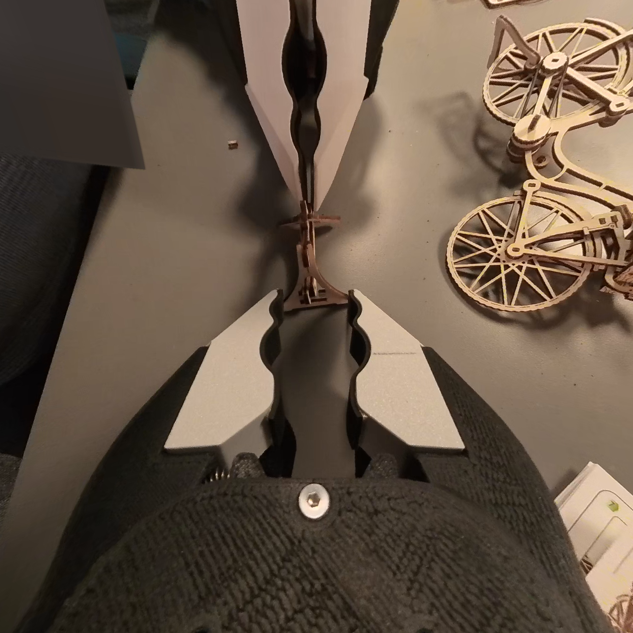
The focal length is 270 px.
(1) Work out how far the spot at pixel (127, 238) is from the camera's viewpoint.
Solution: 0.179 m
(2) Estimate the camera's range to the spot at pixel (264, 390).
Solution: 0.078 m
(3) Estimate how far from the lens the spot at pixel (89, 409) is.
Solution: 0.146 m
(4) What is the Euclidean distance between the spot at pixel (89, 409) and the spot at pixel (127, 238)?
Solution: 0.109 m
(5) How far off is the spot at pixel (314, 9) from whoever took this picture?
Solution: 0.120 m
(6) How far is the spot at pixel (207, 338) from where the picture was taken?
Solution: 0.154 m
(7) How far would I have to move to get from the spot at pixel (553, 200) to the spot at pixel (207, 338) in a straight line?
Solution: 0.204 m
